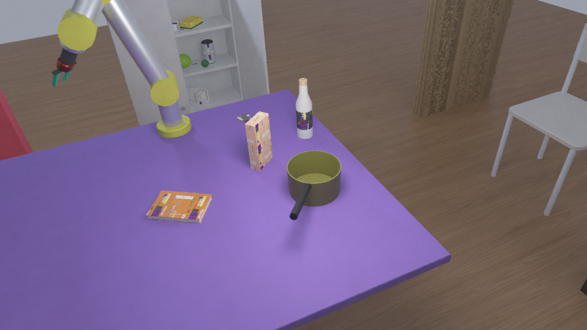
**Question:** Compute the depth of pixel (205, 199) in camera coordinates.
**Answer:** around 135 cm

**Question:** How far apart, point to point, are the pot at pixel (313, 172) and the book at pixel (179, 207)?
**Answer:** around 45 cm

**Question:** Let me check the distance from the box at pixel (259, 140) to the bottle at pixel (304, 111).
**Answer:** around 23 cm

